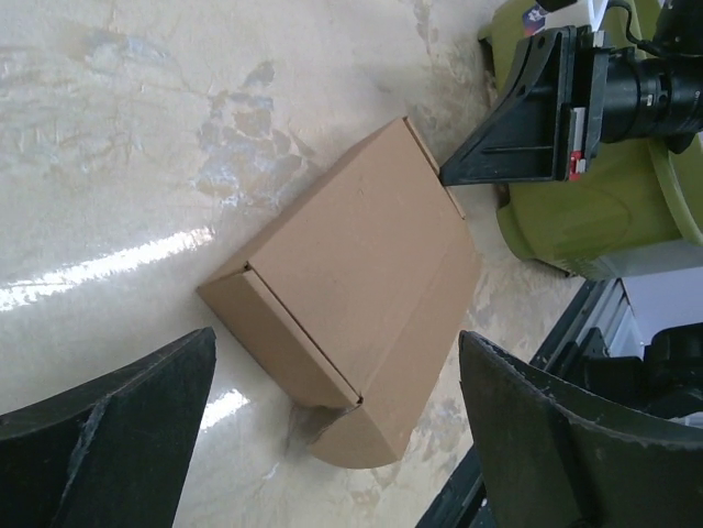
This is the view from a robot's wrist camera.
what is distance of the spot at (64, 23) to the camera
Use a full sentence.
The spot at (64, 23) has a depth from the camera of 20.7 cm.

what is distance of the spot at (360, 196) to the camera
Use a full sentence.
The spot at (360, 196) has a depth from the camera of 25.4 cm.

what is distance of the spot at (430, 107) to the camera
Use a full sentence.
The spot at (430, 107) has a depth from the camera of 43.1 cm.

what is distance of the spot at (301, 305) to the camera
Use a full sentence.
The spot at (301, 305) has a depth from the camera of 20.6 cm.

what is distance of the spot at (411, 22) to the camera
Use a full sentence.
The spot at (411, 22) has a depth from the camera of 44.1 cm.

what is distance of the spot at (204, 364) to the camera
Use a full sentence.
The spot at (204, 364) has a depth from the camera of 13.7 cm.

